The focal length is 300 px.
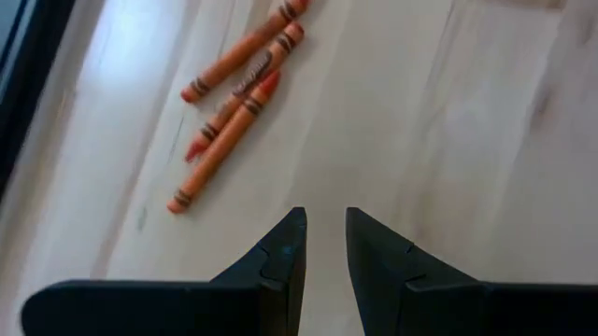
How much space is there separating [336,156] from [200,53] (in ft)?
0.325

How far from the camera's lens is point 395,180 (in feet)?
0.453

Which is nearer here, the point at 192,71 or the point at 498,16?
the point at 498,16

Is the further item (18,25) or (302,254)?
(18,25)

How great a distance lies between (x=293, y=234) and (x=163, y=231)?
11.5 centimetres

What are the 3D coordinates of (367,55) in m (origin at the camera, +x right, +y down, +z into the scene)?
(0.033, -0.056, 0.147)

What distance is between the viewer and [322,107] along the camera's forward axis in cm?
15.0

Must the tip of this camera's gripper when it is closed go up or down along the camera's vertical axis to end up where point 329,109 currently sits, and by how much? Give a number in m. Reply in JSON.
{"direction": "up", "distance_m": 0.049}

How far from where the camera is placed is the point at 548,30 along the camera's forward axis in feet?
0.422

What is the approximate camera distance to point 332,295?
0.140 meters

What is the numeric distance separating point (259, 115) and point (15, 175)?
0.175m

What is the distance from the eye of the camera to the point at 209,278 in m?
0.156

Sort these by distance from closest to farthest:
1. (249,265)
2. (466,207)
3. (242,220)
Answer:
(249,265) → (466,207) → (242,220)

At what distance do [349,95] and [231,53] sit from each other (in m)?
0.066

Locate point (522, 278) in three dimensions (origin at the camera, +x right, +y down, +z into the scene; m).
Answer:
(0.090, 0.044, 0.122)

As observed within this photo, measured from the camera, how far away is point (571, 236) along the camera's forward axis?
0.391 ft

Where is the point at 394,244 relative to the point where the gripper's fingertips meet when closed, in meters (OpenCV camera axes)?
(0.013, -0.001, -0.034)

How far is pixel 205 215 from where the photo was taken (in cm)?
16.0

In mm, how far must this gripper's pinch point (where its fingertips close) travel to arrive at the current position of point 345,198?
36

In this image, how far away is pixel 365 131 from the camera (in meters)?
0.144

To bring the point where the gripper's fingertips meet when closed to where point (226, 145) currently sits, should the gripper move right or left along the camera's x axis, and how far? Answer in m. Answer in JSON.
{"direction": "left", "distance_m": 0.048}

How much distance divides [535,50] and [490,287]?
137mm

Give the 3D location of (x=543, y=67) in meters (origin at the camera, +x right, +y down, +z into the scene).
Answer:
(0.103, -0.044, 0.128)

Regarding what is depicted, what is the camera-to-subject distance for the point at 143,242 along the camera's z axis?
0.168 m

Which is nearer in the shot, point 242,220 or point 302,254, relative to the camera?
point 302,254

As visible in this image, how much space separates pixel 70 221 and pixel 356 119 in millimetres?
180

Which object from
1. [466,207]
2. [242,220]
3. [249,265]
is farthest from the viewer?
[242,220]
